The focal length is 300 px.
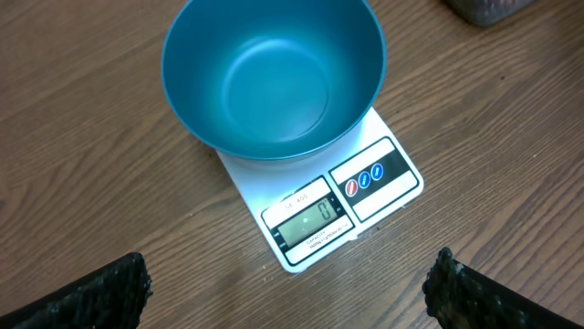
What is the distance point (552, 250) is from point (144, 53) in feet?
1.540

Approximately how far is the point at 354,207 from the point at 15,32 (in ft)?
1.498

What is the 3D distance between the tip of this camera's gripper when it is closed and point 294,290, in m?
0.189

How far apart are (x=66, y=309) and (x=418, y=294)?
269 mm

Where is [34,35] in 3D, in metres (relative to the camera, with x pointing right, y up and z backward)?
(-0.319, 0.160, -0.362)

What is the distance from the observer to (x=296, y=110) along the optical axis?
275 mm

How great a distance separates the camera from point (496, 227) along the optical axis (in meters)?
0.276

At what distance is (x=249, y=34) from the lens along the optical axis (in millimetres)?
283

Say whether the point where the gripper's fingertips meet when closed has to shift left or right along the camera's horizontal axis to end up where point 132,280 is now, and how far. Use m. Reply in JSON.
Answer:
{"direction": "left", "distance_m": 0.047}

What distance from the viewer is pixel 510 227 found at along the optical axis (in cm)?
27.5

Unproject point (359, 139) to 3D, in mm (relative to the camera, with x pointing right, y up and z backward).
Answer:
(63, 25, -282)

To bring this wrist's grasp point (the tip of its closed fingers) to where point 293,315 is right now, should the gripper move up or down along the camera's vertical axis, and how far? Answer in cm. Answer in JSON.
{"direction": "down", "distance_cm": 9.9}

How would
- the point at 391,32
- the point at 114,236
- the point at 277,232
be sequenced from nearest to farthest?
the point at 277,232 → the point at 114,236 → the point at 391,32

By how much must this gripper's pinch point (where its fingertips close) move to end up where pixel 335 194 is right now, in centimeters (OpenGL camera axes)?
(3.9, 0.7, -17.6)

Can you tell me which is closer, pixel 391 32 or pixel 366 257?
pixel 366 257

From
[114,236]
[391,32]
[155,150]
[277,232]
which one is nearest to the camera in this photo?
[277,232]

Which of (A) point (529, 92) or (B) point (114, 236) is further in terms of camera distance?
(A) point (529, 92)

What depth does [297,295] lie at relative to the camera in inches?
10.46

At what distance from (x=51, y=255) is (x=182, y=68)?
22.4 cm

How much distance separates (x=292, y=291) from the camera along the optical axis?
267 mm

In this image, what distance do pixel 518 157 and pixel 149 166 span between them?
1.229 feet

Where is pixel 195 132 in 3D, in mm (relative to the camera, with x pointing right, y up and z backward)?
(-68, 23, -207)

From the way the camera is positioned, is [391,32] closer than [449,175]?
No

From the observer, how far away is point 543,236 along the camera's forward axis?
0.272 meters

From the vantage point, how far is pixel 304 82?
0.923 feet

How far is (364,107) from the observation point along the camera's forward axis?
207mm

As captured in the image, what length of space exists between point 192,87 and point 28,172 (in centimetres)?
21.6
